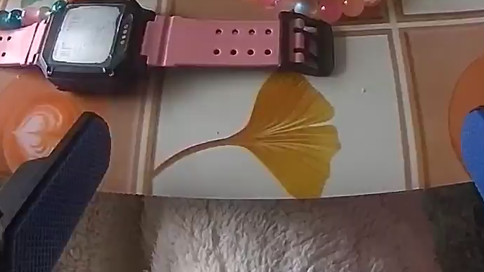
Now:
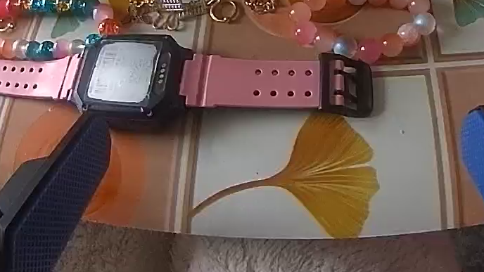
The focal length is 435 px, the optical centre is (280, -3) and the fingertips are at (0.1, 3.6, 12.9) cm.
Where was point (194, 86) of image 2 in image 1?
[155, 47]
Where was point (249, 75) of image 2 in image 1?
[209, 35]
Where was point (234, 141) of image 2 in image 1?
[195, 100]
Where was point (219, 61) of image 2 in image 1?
[180, 22]
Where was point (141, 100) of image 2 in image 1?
[103, 60]
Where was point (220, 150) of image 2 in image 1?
[181, 109]
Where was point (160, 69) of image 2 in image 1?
[122, 30]
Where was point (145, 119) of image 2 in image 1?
[107, 80]
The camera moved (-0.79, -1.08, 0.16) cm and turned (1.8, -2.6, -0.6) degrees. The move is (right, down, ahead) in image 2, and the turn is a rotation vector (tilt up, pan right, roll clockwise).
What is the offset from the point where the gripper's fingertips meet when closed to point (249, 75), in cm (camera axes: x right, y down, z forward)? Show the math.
Same point in image 1: (209, 35)
Lens distortion: small
Corrected for the turn = (209, 35) rotated by (-1.8, 2.6, 0.6) degrees = (228, 48)
Shift in y = 48 - 75 = -27 px
Pixels from centre = 48 - (-3) = 51 px
Depth = (focal length * move down - pixels from centre * move ahead) / shift = (435 * (-1.08) - 51 * 0.16) / (-27) = (-469.8 - 8.16) / (-27) = -477.96 / (-27) = 17.7 cm
Right of the camera = (x - centre x) * depth / focal length = (249 - 280) * 17.7 / 435 = -1.3 cm
Down from the camera = (y - centre y) * depth / focal length = (75 - (-3)) * 17.7 / 435 = 3.2 cm
From the fingertips = (right, down, depth) - fingertips = (-1.3, 3.2, 17.7) - (0.1, 3.6, 12.9) = (-1.4, -0.4, 4.8) cm
Would the fingertips close on that exact spot? no
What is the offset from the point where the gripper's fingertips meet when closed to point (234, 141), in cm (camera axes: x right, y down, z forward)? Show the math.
Same point in image 1: (195, 100)
Lens distortion: too large to triangulate
Estimated depth ≈ 16.2 cm
Right of the camera ≈ -1.8 cm
Down from the camera ≈ 5.6 cm
From the fingertips = (right, down, depth) - fingertips = (-1.8, 5.6, 16.2) - (0.1, 3.6, 12.9) = (-1.9, 2.0, 3.3) cm
Would the fingertips close on that exact spot? no
